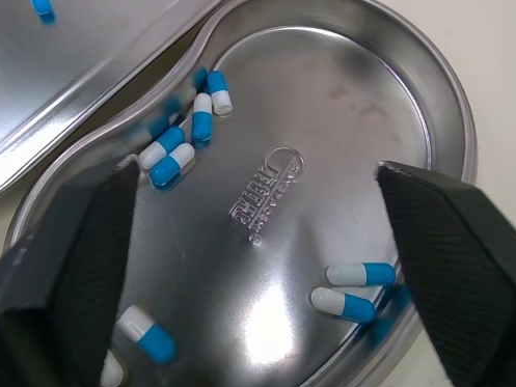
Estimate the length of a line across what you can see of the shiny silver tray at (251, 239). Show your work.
Physical size ~ 16.0 cm
Edges: (122, 359), (445, 61)
Size in the image = sqrt((445 - 122)**2 + (359 - 61)**2) = 439 px
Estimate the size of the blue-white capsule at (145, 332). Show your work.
Physical size ~ 2.1 cm
Edges: (123, 313), (173, 357)
Size in the image = sqrt((173 - 123)**2 + (357 - 313)**2) = 67 px
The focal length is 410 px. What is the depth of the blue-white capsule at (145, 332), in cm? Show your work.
Distance from the camera = focal length * physical size / size in the image = 410 * 2.1 / 67 = 12.9 cm
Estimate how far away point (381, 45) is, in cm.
17.8
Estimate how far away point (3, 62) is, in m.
0.18
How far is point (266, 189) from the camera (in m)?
0.16
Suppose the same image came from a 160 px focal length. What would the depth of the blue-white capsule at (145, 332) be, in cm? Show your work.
Distance from the camera = focal length * physical size / size in the image = 160 * 2.1 / 67 = 5.0 cm
